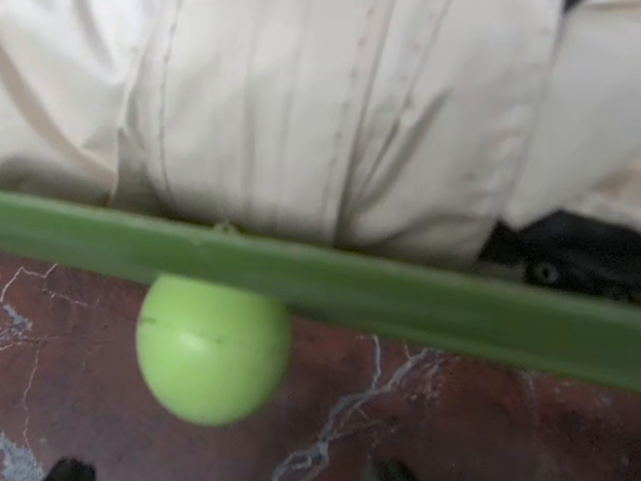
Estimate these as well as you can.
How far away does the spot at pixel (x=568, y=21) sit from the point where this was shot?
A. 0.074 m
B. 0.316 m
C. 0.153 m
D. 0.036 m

A

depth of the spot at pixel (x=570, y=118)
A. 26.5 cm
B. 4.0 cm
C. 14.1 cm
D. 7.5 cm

D

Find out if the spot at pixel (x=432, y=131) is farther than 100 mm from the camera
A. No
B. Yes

A

